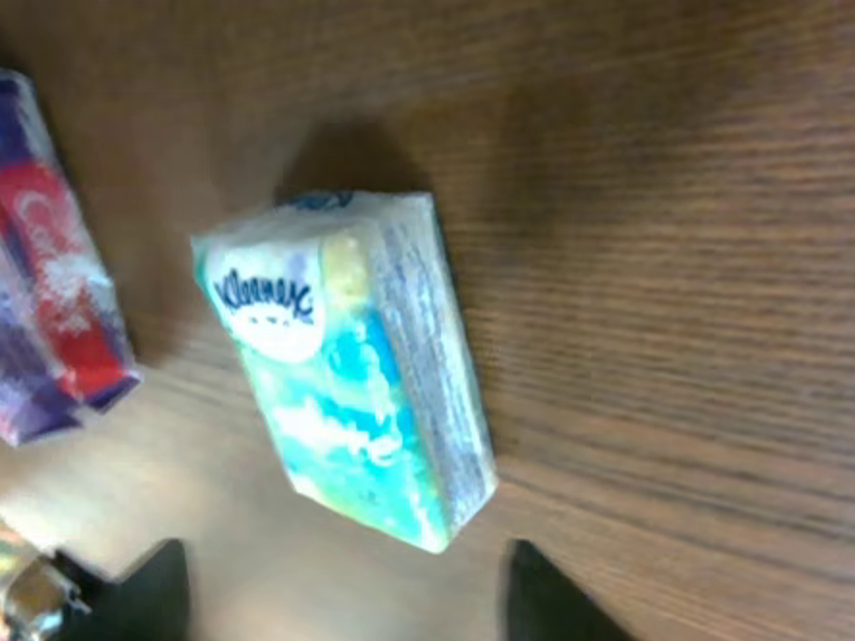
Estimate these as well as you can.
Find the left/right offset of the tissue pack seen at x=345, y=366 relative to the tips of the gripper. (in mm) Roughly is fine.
1 right
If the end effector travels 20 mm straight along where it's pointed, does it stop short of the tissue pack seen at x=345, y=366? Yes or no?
Yes
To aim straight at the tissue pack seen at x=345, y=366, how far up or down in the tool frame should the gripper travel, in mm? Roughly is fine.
17 up
